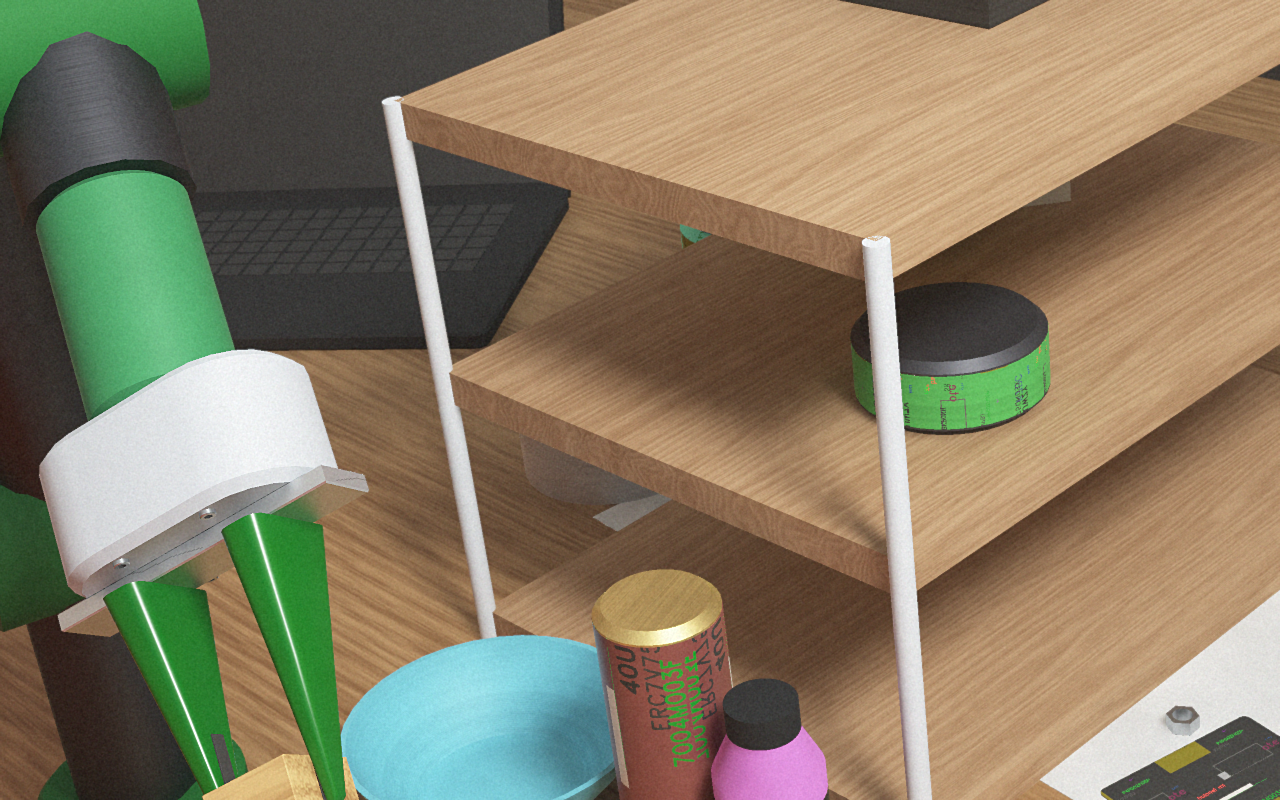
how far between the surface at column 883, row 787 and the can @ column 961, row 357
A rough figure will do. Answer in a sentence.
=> The can @ column 961, row 357 lies at a distance from the surface at column 883, row 787 of about 19cm.
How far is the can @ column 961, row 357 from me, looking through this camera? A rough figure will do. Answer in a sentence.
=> From the lens, the can @ column 961, row 357 is about 93cm away.
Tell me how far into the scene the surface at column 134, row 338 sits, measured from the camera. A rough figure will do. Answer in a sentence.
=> Looking through the camera, the surface at column 134, row 338 is about 67cm away.
